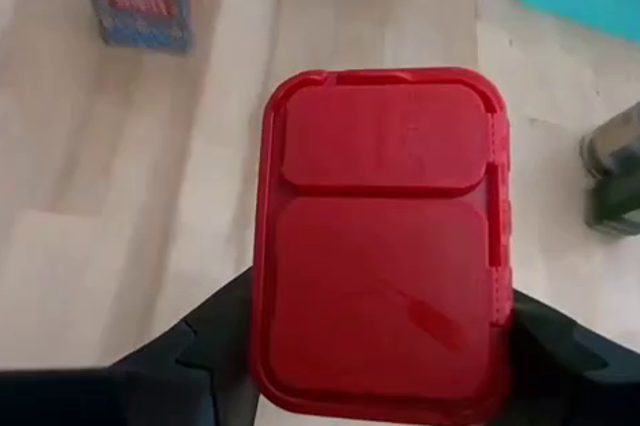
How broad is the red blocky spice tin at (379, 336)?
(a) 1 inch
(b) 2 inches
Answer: (b)
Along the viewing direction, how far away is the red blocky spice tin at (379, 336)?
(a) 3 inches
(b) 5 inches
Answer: (a)
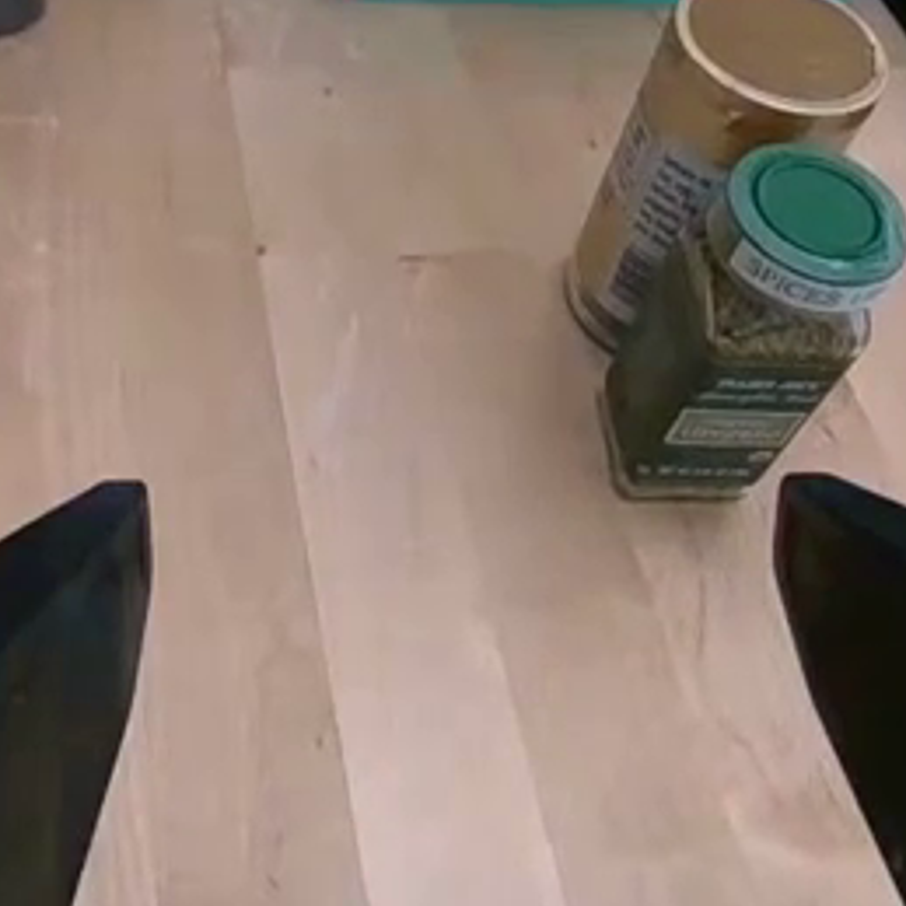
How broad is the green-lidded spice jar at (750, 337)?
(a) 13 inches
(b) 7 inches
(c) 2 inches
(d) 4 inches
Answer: (c)
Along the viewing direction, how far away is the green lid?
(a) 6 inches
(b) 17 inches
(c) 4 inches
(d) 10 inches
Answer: (d)
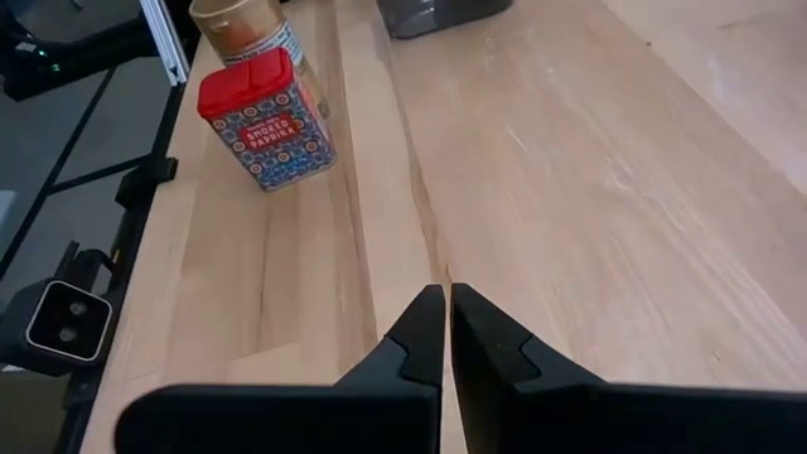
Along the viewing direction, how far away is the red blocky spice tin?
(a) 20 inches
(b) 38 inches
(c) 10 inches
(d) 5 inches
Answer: (c)
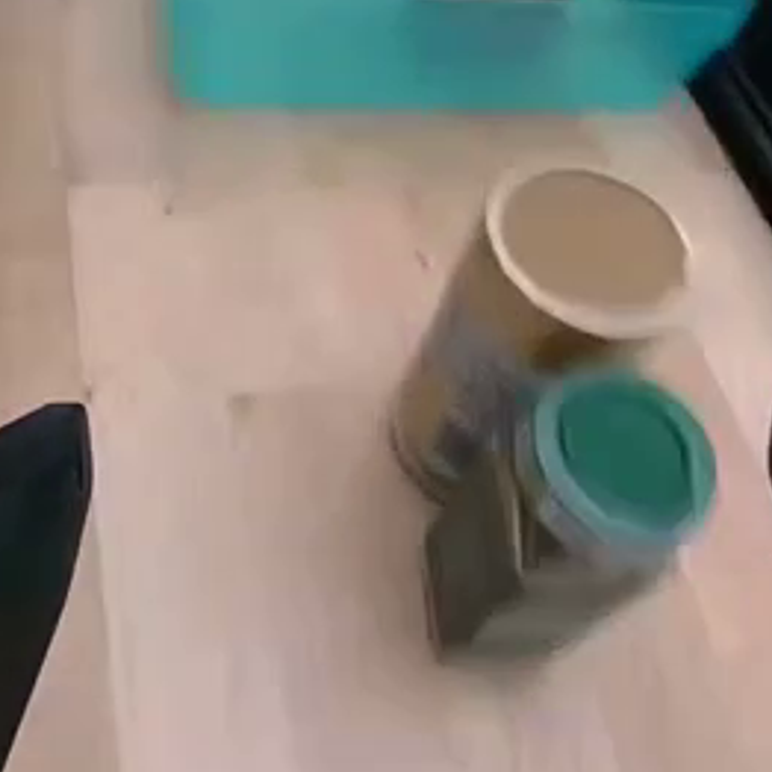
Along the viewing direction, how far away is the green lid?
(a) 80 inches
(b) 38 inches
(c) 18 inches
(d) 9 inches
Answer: (d)
